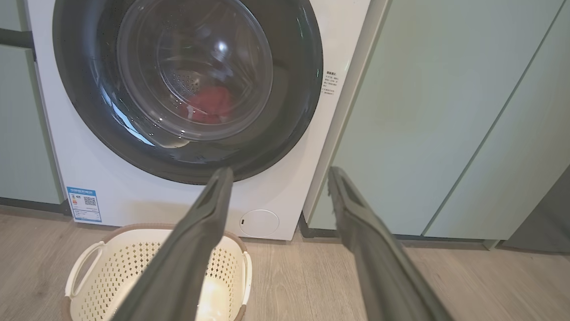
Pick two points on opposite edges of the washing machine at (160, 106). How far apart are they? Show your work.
True span ≈ 62.3 cm
Edges: (44, 106), (335, 106)
Span in pixels = 335 - 44 = 291 px
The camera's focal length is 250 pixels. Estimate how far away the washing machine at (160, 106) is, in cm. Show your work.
Distance from the camera = focal length * true span / span in pixels = 250 * 62.3 / 291 = 53.5 cm
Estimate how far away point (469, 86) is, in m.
0.58
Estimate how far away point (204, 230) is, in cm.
7.9
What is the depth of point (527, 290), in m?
0.82
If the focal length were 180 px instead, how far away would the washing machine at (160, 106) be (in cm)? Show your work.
Distance from the camera = focal length * true span / span in pixels = 180 * 62.3 / 291 = 38.5 cm
